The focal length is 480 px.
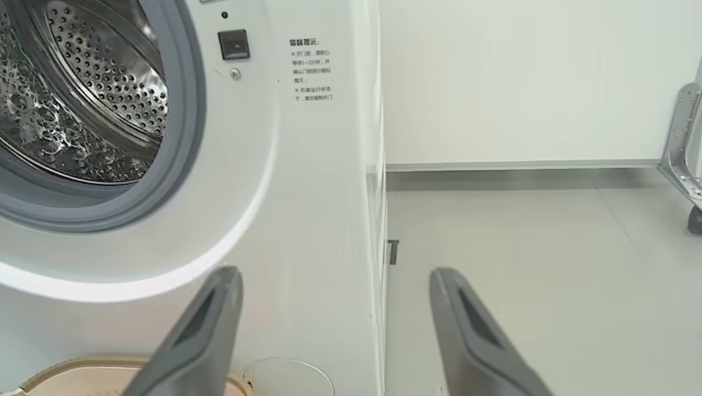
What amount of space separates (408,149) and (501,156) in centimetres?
18.9

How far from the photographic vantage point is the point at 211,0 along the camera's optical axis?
341 mm

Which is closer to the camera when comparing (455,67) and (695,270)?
(695,270)

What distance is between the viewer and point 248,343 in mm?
484

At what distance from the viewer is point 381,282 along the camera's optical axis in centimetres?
54.9

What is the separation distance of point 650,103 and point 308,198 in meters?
0.815

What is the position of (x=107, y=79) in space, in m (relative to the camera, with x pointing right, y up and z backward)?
(-0.382, 0.186, -0.739)

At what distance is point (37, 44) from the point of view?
699 mm

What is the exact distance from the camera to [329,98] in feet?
1.162

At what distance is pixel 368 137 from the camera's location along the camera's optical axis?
1.357ft

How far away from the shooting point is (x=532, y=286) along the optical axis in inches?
30.94

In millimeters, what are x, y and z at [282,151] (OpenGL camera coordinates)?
(-54, 36, -375)

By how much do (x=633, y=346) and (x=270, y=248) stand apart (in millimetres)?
541

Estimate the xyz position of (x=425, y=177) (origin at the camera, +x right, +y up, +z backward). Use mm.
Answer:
(169, 46, -1148)

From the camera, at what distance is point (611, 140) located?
980mm

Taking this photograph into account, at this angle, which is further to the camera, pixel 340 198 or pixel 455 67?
pixel 455 67

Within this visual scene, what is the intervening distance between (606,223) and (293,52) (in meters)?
0.807

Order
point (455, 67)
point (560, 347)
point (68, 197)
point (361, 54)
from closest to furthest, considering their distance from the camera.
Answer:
point (361, 54) → point (68, 197) → point (560, 347) → point (455, 67)

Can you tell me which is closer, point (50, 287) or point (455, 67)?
point (50, 287)

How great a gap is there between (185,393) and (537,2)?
3.073 ft

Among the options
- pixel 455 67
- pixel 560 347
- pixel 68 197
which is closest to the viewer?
pixel 68 197

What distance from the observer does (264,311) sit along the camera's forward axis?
460 millimetres

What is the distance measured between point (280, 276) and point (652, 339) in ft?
1.806
